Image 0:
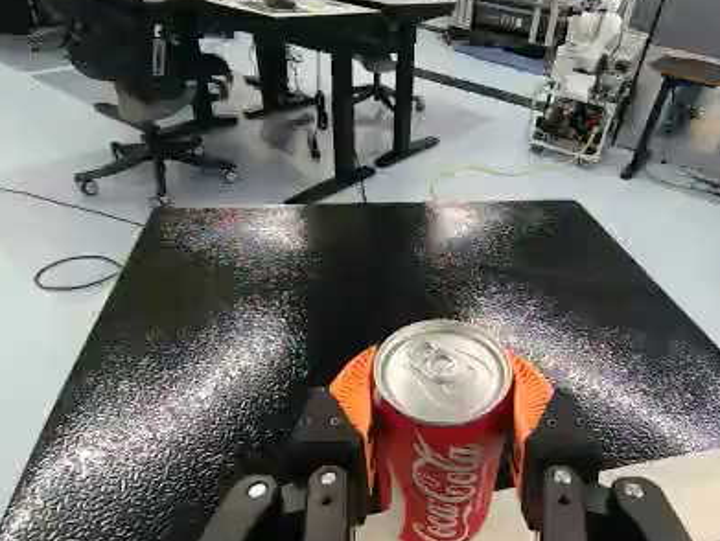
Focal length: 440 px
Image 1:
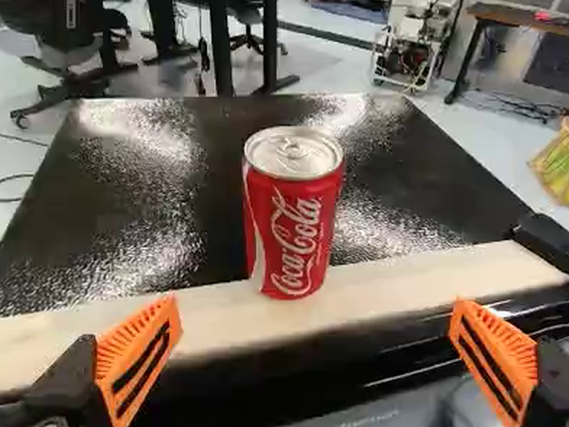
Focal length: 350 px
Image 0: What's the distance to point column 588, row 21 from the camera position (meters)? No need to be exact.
The distance from the camera to point column 588, row 21 is 2.4 m.
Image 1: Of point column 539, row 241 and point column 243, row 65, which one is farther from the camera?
Of the two, point column 243, row 65 and point column 539, row 241, the farther is point column 243, row 65.
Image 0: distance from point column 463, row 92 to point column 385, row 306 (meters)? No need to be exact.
Measured point to point, point column 463, row 92 and point column 385, row 306 are 4.0 m apart.
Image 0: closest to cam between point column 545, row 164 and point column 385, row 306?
Point column 545, row 164 and point column 385, row 306 differ in depth, and the closer of them is point column 385, row 306.
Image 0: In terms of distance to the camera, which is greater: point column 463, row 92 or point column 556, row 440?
Looking at point column 463, row 92 and point column 556, row 440, the one further back is point column 463, row 92.
